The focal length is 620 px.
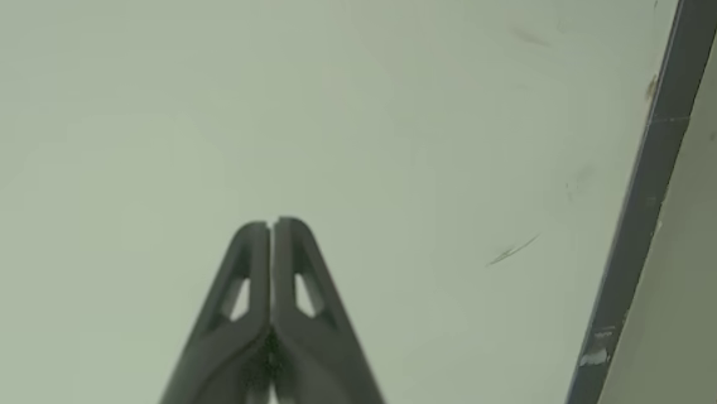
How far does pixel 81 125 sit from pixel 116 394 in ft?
1.152

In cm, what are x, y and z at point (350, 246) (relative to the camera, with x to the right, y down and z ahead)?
(-0.9, 4.7, 66.6)

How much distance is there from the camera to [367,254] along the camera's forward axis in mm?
679

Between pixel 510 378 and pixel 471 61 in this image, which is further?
pixel 510 378

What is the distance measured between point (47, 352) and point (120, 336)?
0.082 m

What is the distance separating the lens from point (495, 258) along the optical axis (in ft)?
2.395

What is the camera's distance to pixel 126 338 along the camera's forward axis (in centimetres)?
65.7

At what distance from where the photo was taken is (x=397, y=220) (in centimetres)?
66.2

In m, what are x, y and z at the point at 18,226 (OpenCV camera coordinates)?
(-0.319, 0.023, 0.545)

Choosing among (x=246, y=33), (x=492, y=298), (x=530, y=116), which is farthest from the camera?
(x=492, y=298)

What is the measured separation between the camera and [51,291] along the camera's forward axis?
59.4cm

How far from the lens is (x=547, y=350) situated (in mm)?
841

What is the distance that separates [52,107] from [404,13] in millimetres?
306

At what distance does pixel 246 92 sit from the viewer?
539 millimetres

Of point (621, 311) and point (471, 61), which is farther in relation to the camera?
point (621, 311)

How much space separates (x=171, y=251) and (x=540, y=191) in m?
0.386

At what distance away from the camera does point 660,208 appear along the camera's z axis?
2.431ft

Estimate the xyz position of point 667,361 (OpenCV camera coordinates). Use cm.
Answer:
(34.1, 18.0, 76.6)

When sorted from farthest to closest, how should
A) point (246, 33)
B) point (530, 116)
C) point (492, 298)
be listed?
point (492, 298) → point (530, 116) → point (246, 33)

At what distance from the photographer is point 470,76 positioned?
23.26 inches

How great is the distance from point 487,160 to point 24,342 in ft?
1.699

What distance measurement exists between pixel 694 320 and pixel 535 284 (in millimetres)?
156

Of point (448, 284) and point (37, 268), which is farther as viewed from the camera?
point (448, 284)
